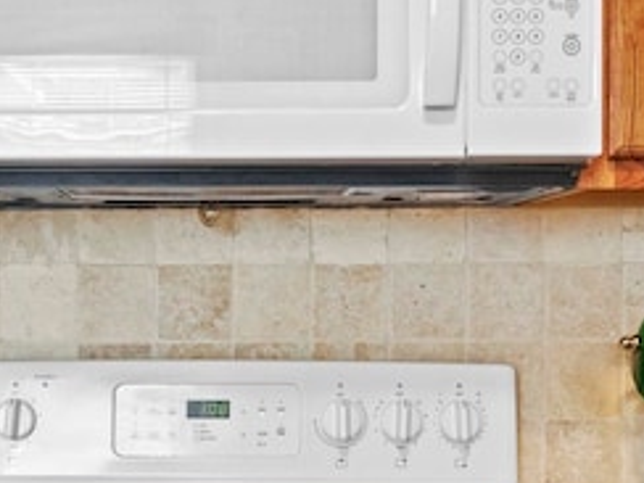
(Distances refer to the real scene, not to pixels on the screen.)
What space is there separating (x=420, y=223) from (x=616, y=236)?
0.25 m

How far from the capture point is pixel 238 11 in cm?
131

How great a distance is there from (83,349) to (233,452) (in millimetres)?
243

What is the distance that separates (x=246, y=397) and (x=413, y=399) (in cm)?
21

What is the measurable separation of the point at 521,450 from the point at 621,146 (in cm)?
49

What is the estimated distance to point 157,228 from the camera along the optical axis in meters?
1.65

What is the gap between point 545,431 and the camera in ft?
5.47

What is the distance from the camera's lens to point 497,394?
1.60 meters

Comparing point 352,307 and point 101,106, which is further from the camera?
point 352,307

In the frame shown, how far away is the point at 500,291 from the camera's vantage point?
1.67 meters

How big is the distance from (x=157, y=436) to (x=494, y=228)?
1.68 ft

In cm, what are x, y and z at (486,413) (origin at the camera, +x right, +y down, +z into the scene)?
(20, 21, 160)

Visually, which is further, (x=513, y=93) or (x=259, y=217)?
(x=259, y=217)

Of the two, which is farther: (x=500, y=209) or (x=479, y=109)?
(x=500, y=209)

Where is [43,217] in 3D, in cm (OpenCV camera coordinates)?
(-36, -3, 164)

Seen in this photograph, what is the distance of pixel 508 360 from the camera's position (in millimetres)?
1670

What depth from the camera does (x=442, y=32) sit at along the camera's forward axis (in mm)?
1307

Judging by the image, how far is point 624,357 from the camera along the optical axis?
66.2 inches

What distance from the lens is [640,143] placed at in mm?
1353

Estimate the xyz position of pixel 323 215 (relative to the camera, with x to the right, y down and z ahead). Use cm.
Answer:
(0, -3, 166)

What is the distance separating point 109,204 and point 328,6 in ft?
1.43
